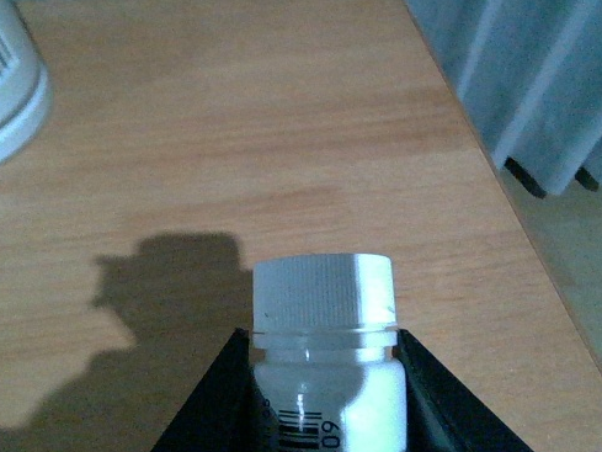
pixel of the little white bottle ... 325,290
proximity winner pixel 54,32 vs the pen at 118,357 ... Not in frame
